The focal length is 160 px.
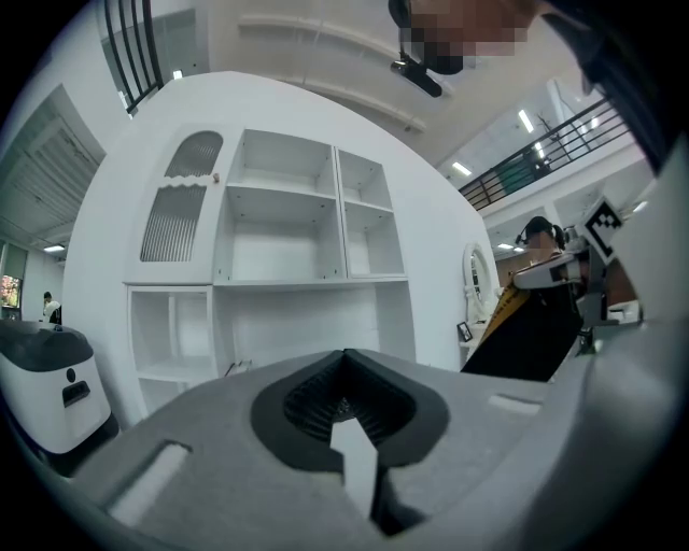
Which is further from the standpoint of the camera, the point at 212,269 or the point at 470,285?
the point at 470,285

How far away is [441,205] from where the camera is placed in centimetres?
134.2

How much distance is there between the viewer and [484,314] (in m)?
1.218

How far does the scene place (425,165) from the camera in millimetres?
1432

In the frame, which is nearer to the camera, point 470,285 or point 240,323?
point 240,323

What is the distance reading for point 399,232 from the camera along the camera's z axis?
0.704 m

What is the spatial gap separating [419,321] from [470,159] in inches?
212.19

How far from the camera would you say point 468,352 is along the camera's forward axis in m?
1.018

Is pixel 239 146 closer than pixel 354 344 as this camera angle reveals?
Yes

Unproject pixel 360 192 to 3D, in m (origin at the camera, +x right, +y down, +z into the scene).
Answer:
(0.091, -0.516, 0.958)

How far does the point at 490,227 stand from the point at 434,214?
3.103 metres

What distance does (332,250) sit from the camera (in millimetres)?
613

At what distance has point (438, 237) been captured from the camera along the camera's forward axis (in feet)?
3.917

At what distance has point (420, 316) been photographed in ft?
3.107

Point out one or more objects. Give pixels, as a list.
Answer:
- gallery railing [559,149]

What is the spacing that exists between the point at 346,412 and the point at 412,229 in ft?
3.638

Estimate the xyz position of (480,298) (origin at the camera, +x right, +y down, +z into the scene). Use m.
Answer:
(1.360, 0.252, 1.352)

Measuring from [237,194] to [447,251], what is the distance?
1426mm
